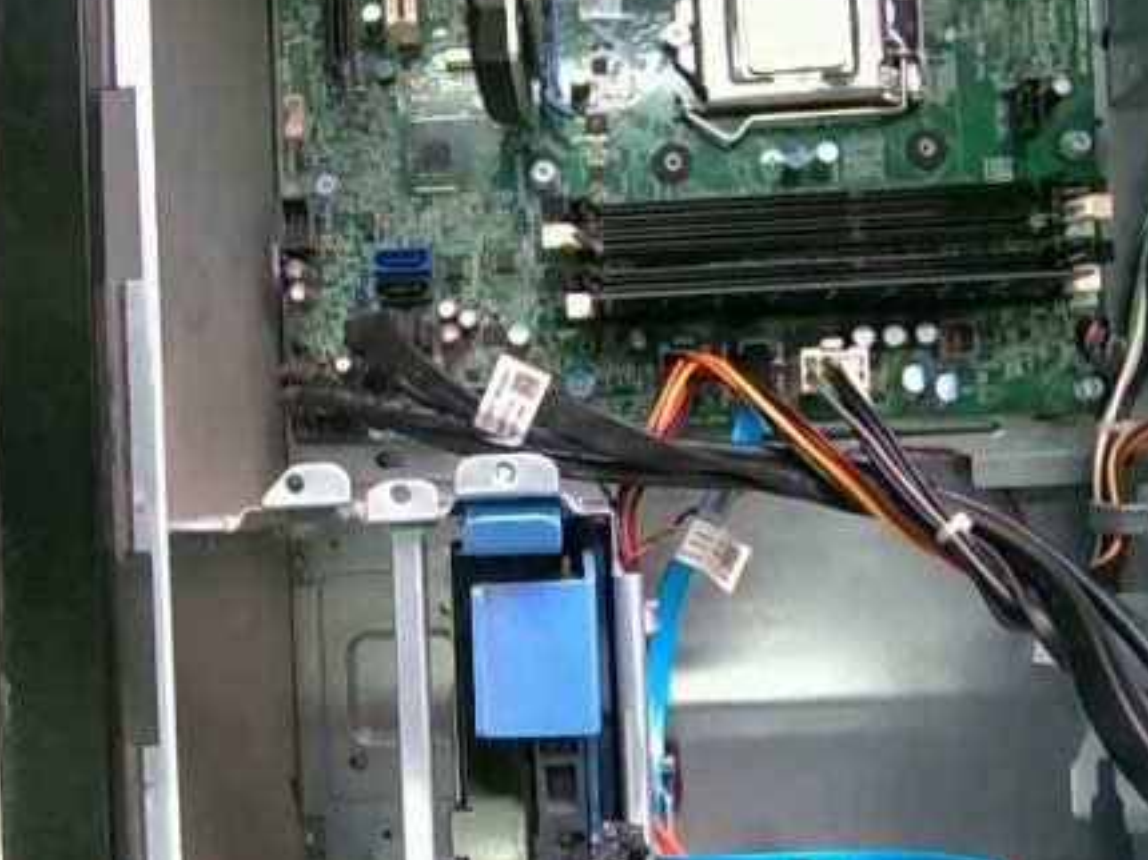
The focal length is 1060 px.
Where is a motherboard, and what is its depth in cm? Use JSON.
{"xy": [634, 97], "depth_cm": 31.7}
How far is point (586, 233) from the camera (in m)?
0.304
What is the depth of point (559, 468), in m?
0.259
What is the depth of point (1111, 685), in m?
0.218
